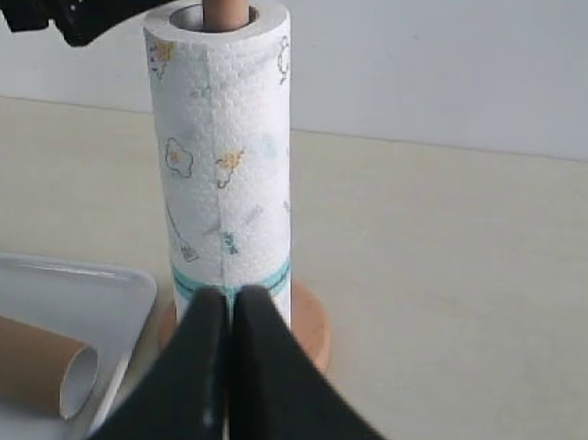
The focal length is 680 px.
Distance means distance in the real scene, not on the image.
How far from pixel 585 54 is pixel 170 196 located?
449 millimetres

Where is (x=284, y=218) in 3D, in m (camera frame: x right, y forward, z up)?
(-0.006, 0.435, 0.001)

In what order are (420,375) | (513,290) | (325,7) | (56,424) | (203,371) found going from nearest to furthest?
1. (203,371)
2. (56,424)
3. (420,375)
4. (513,290)
5. (325,7)

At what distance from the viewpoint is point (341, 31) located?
69.9 cm

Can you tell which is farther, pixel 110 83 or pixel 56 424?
pixel 110 83

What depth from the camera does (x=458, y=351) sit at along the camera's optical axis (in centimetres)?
53.2

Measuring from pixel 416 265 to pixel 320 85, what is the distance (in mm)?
244

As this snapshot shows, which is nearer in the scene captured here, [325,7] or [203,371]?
[203,371]

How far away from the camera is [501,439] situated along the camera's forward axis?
0.474m

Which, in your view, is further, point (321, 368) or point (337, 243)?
point (337, 243)

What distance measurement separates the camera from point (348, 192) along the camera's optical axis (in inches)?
27.25

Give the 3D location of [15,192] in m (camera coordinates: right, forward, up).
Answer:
(-0.288, 0.693, 0.028)

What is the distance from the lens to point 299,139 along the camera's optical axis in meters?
0.775

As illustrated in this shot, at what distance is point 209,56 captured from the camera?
13.51 inches

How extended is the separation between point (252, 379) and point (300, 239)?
0.545m

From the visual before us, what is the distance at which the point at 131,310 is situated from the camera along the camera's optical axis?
1.823 feet

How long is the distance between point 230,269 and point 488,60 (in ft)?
1.291

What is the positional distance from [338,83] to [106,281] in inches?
12.92

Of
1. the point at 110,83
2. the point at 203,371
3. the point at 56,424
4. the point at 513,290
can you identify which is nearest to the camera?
the point at 203,371

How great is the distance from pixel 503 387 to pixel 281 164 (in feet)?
0.766

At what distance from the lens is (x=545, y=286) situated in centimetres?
58.7

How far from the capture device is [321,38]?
709 millimetres

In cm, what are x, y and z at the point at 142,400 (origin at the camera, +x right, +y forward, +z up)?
(-1.8, 8.1, -2.1)
